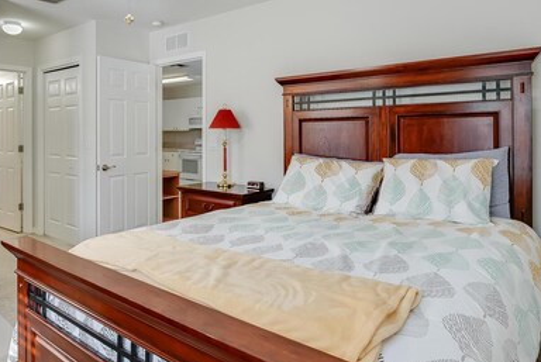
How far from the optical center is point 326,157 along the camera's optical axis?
11.1ft

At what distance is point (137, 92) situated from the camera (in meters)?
4.50

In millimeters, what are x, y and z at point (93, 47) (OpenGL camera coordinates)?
(-1895, 1432, -4054)

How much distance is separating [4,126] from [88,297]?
4.79 meters

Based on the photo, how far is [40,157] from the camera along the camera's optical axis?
4.83 meters

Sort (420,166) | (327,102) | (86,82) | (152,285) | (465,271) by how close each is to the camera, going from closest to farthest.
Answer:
1. (152,285)
2. (465,271)
3. (420,166)
4. (327,102)
5. (86,82)

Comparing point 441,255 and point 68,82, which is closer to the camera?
point 441,255

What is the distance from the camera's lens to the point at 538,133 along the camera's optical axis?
9.05 ft

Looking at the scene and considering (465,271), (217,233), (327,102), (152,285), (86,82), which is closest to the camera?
(152,285)

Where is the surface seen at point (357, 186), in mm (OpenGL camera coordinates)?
(543, -20, -2796)

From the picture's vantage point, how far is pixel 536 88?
8.97ft

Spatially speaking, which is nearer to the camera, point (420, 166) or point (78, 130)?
point (420, 166)

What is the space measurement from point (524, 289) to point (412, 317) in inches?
31.4

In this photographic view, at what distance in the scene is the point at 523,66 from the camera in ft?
8.73

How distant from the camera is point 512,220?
2690 millimetres

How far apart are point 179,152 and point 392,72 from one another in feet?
17.5

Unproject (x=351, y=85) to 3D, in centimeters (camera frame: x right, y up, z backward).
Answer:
(61, 76, -324)

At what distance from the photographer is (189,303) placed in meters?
1.18

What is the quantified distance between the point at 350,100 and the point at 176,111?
533 cm

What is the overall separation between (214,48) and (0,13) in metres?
2.16

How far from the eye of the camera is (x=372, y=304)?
1.25 m

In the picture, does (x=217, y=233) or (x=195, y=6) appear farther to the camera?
(x=195, y=6)

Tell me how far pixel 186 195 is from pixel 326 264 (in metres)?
2.35
